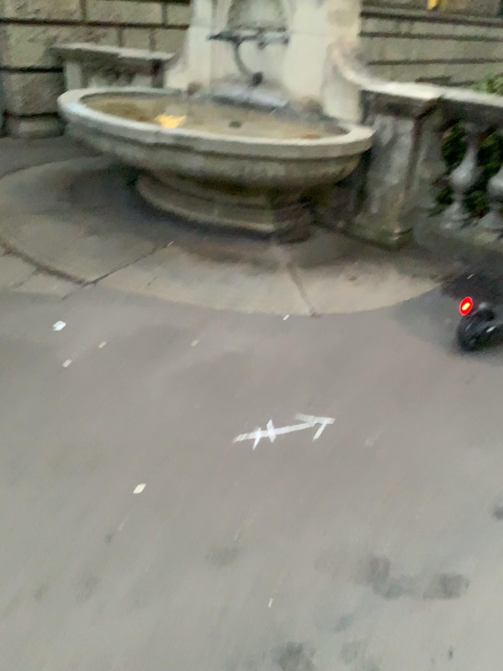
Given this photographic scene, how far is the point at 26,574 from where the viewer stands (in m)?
1.58

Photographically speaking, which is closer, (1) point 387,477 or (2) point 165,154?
(1) point 387,477

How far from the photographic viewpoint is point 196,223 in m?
4.47

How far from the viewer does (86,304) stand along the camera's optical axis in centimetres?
317

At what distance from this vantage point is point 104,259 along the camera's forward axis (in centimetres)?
377

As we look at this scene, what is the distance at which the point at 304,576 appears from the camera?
5.38ft

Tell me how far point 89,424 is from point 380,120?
2861 mm

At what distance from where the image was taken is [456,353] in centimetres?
290

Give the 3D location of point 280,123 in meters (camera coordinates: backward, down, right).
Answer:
(-4.48, -1.66, 0.24)

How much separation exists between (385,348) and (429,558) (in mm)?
1347

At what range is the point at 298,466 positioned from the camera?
2.07 meters

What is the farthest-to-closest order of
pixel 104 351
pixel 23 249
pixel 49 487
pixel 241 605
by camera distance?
1. pixel 23 249
2. pixel 104 351
3. pixel 49 487
4. pixel 241 605

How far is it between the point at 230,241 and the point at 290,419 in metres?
2.15

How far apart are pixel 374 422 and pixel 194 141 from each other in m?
2.13

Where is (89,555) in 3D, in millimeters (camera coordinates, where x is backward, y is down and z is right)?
(-1646, 677, -480)

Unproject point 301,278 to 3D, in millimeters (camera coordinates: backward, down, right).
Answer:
(-3664, -333, 336)

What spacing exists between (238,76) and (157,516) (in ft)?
13.3

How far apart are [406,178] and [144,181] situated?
212 centimetres

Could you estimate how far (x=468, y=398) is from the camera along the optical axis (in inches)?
100

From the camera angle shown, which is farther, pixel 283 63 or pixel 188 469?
pixel 283 63

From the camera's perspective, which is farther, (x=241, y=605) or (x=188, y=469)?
(x=188, y=469)

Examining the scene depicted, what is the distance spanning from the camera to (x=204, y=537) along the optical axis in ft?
5.72

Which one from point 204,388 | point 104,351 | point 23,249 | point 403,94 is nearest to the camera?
point 204,388
